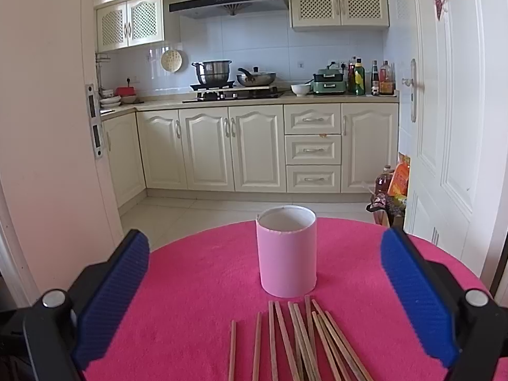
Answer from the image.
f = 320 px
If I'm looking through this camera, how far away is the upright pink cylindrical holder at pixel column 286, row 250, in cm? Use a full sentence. From the viewpoint of this photo, the upright pink cylindrical holder at pixel column 286, row 250 is 38.9 cm away.
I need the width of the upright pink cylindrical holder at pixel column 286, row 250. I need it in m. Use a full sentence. The upright pink cylindrical holder at pixel column 286, row 250 measures 0.078 m across.
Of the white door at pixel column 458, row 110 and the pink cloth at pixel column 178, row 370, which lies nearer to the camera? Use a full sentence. Between the white door at pixel column 458, row 110 and the pink cloth at pixel column 178, row 370, the one that comes first in depth is the pink cloth.
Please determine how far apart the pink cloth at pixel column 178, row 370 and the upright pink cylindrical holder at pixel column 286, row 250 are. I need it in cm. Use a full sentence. The actual distance between the pink cloth at pixel column 178, row 370 and the upright pink cylindrical holder at pixel column 286, row 250 is close to 20.1 cm.
